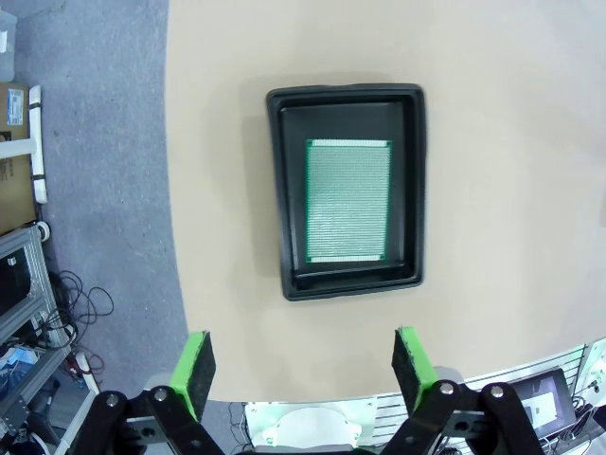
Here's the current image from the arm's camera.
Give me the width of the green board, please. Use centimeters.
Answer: It's about 8.1 cm across.
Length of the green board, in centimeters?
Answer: I make the green board about 12.0 cm.
